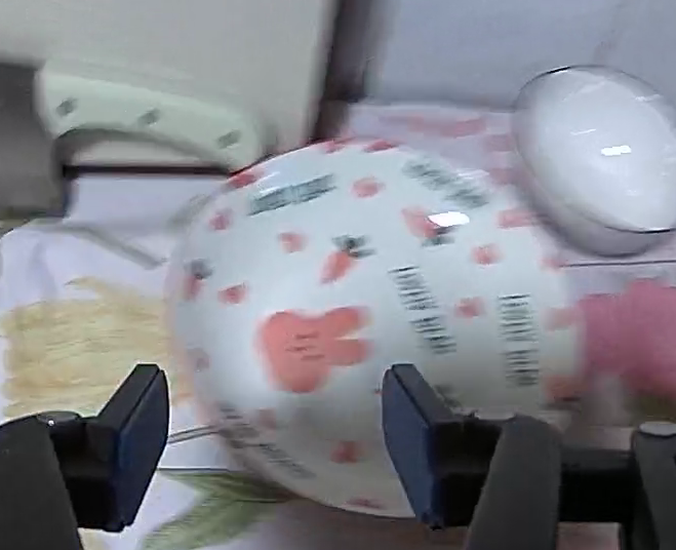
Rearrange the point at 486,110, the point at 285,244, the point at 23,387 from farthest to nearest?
the point at 486,110, the point at 285,244, the point at 23,387

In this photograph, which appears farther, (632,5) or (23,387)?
(632,5)

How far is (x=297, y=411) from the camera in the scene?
352 mm

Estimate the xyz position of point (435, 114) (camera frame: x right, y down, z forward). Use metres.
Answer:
(0.062, -0.100, 0.472)

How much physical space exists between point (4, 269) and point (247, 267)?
123mm

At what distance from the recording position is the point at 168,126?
0.358 meters

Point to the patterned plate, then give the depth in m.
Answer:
(363, 310), 0.386 m

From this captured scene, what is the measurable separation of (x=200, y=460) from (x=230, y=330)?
0.065m

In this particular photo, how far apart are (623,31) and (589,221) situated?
14.8 centimetres

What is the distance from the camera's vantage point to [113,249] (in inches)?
14.85

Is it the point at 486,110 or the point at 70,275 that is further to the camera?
the point at 486,110

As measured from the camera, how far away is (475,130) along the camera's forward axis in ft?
1.551

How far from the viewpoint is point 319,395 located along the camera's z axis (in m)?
0.359

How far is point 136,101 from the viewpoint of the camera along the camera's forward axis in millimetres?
347

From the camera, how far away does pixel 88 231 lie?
14.92 inches

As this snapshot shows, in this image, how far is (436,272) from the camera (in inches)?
15.97

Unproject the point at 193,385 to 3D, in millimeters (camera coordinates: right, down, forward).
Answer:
(-62, 48, 326)

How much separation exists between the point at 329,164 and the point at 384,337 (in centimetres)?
9.6
